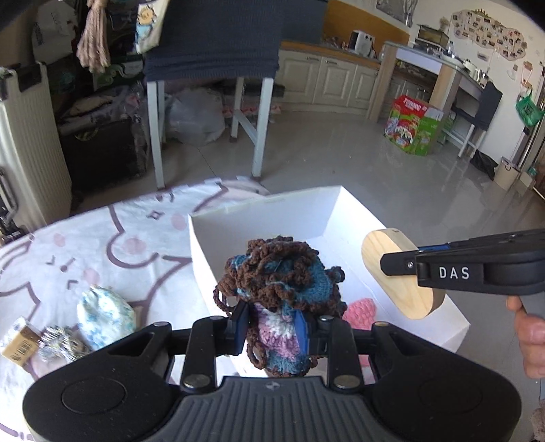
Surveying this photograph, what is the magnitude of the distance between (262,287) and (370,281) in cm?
33.5

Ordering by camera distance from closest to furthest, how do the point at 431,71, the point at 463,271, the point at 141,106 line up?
the point at 463,271 → the point at 141,106 → the point at 431,71

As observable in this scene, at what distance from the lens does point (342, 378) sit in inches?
2.41

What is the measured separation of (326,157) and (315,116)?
2.140 ft

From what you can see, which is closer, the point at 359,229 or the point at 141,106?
the point at 359,229

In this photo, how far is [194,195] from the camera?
521 mm

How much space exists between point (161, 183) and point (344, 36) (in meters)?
1.96

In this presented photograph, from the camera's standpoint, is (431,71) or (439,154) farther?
(439,154)

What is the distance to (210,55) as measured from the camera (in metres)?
0.51

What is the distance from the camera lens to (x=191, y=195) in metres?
0.52

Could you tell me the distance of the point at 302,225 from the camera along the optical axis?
17.36 inches

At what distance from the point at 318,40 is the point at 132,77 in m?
1.14

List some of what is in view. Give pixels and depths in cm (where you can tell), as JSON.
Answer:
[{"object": "small blue-white pouch", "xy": [102, 314], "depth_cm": 28.6}, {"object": "white box", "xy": [262, 210], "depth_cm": 36.9}, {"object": "small tan packet", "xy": [20, 345]}, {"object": "cat-print cloth", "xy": [102, 244], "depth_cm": 39.8}, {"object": "wooden block", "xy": [407, 293], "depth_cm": 17.9}]

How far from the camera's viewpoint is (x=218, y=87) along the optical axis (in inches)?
42.36

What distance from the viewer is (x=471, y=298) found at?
0.65 m

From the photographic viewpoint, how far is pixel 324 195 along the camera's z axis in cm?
41.6

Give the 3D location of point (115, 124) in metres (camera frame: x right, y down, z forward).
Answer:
(-0.515, -0.409, 0.652)

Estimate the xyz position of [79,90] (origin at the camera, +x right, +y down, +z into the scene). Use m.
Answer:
(-0.926, -0.760, 0.777)
